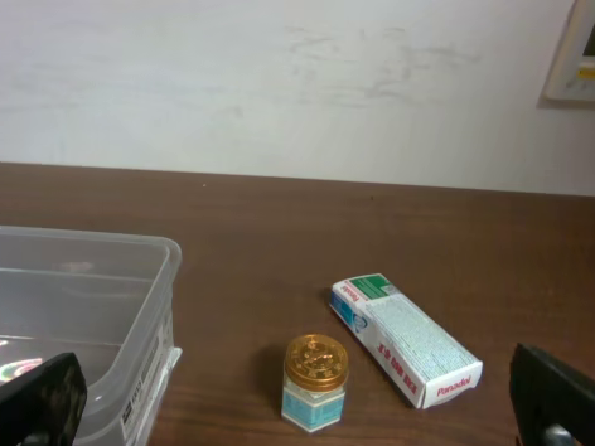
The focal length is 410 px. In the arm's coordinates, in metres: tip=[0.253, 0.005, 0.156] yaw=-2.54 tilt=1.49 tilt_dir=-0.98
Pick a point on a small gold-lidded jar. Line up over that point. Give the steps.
Small gold-lidded jar: pixel (315, 363)
Going straight down, the gripper lands: below the image
Gap right in the image ≈ 0.027 m
Gap up in the image ≈ 0.110 m
Image right, in the arm's axes = (cos(yaw), sin(yaw)) = (cos(-2.54), sin(-2.54)) = (-0.824, -0.566)
Image up, in the arm's axes = (-sin(yaw), cos(yaw)) = (0.566, -0.824)
Move = gap right × image right + gap up × image up = 0.027 × (-0.824, -0.566) + 0.110 × (0.566, -0.824) = (0.040, -0.106) m
Target = tip + move = (0.253, 0.005) + (0.040, -0.106) = (0.293, -0.101) m
Distance to move = √(0.040² + (-0.106)²) = 0.113 m
Lined up already (within 0.02 m)? 0.113 ≥ 0.02, so no
